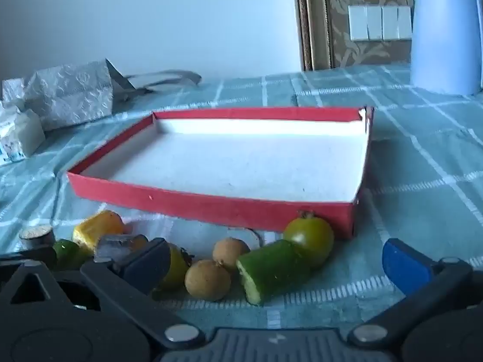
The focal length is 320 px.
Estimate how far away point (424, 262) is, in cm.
9.7
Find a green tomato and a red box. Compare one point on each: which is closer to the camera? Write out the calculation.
Green tomato: at (310, 231), depth ≈ 20.8 cm
Red box: at (233, 167), depth ≈ 35.5 cm
Depths: 20.8 < 35.5
Answer: green tomato
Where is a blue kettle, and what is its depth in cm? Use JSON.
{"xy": [449, 56], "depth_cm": 49.1}
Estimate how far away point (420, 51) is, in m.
0.536
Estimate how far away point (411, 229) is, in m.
0.240
